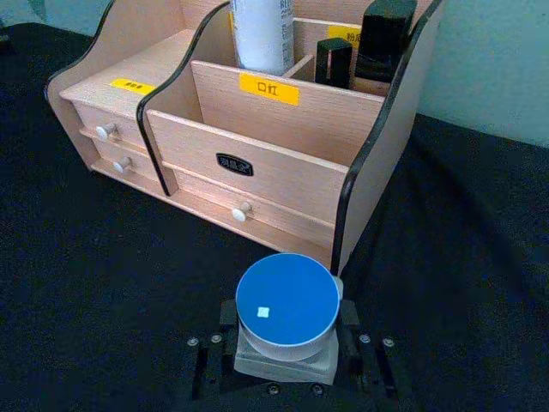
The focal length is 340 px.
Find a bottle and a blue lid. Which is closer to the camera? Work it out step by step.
Bottle: at (263, 21), depth ≈ 23.1 cm
Blue lid: at (286, 293), depth ≈ 14.8 cm
Depths: 14.8 < 23.1
Answer: blue lid
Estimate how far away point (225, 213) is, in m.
0.286
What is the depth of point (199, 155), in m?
0.251
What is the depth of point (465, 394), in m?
0.188
